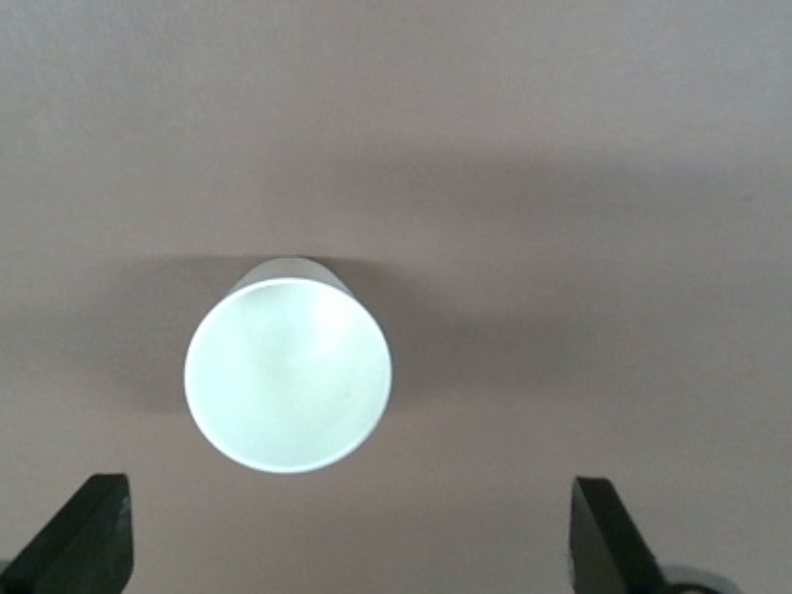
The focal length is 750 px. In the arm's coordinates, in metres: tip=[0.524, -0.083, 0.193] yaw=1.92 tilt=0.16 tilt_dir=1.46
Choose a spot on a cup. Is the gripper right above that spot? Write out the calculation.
Cup: pixel (290, 359)
Going straight down, the gripper lands at: (316, 302)
Offset right in the image ≈ -0.013 m
Offset up in the image ≈ -0.027 m
Image right, in the arm's axes = (cos(yaw), sin(yaw)) = (cos(1.92), sin(1.92)) = (-0.342, 0.940)
Image up, in the arm's axes = (-sin(yaw), cos(yaw)) = (-0.940, -0.342)
Move = offset right * image right + offset up * image up = -0.013 * (-0.342, 0.940) + (-0.027) * (-0.940, -0.342) = (0.030, -0.003) m
Goal = tip + move = (0.524, -0.083) + (0.030, -0.003) = (0.554, -0.086) m
Distance to move = sqrt(0.030^2 + (-0.003)^2) = 0.030 m
Lined up (within 0.02 m)? 0.030 >= 0.02, so no
